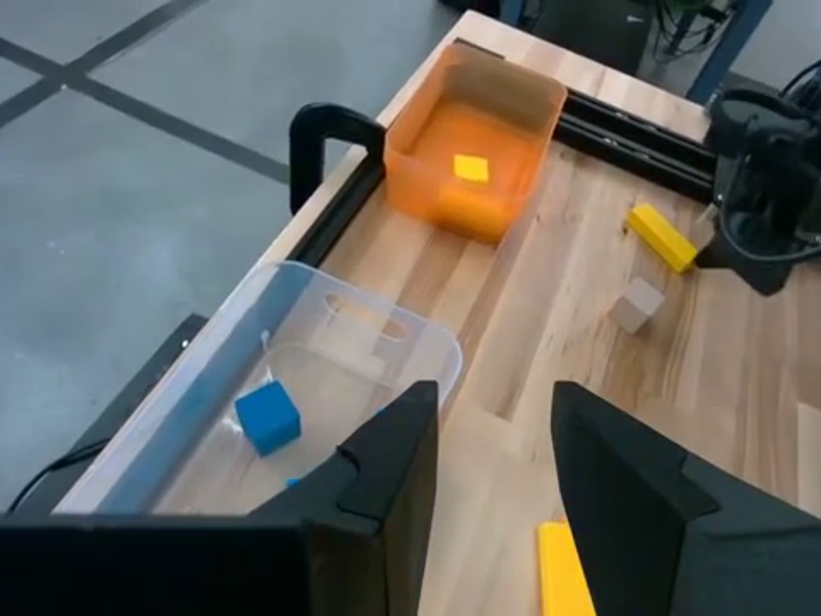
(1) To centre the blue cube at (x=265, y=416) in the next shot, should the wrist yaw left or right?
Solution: left
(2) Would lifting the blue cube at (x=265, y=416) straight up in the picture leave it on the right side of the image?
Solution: no
